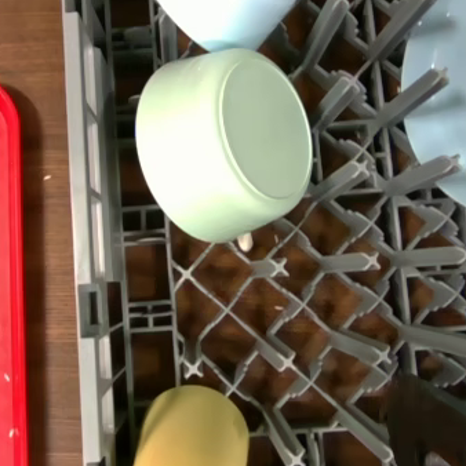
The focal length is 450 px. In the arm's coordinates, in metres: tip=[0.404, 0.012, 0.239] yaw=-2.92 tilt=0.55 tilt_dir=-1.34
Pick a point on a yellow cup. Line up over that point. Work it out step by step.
Yellow cup: at (195, 430)
Where the gripper would land: (177, 314)
Error right in the picture ≈ 0.011 m
Error up in the picture ≈ -0.063 m
Picture right, in the arm's axes = (cos(yaw), sin(yaw)) = (cos(-2.92), sin(-2.92)) = (-0.976, -0.220)
Picture up, in the arm's axes = (-sin(yaw), cos(yaw)) = (0.220, -0.976)
Move = error right × picture right + error up × picture up = 0.011 × (-0.976, -0.220) + (-0.063) × (0.220, -0.976) = (-0.025, 0.059) m
New position = tip + move = (0.404, 0.012) + (-0.025, 0.059) = (0.379, 0.071) m
Length of the move = √((-0.025)² + 0.059²) = 0.064 m
Lined up already (within 0.02 m)? 0.064 ≥ 0.02, so no
